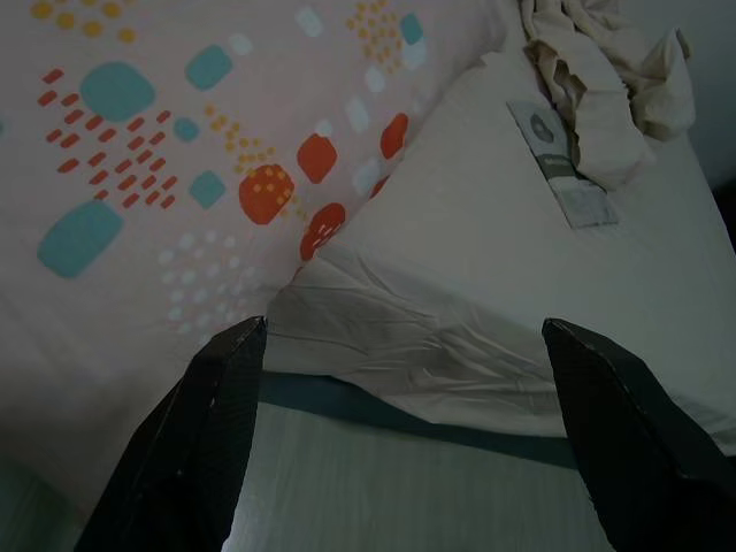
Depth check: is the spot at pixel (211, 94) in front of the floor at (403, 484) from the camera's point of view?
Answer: Yes
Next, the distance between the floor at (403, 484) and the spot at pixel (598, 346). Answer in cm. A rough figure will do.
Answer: My estimate is 83 centimeters.
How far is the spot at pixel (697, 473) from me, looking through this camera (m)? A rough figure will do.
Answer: 0.06 meters, roughly.
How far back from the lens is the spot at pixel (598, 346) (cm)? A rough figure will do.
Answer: Close to 9 centimeters.
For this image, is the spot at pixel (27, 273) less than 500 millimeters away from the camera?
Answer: Yes
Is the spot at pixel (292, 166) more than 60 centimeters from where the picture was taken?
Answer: No
